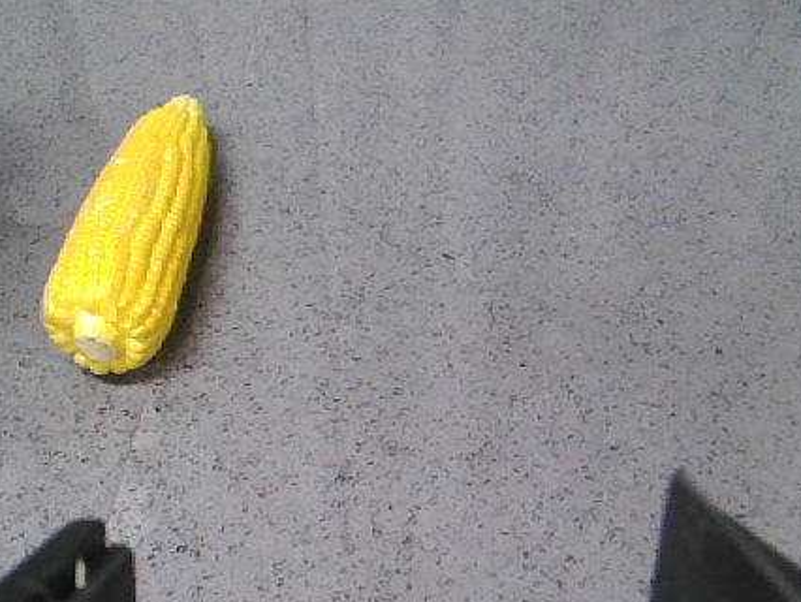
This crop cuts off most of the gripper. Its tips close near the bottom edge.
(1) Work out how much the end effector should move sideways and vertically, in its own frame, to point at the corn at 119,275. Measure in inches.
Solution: 4.1in to the left / 1.6in down
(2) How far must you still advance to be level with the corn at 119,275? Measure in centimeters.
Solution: roughly 25.1cm
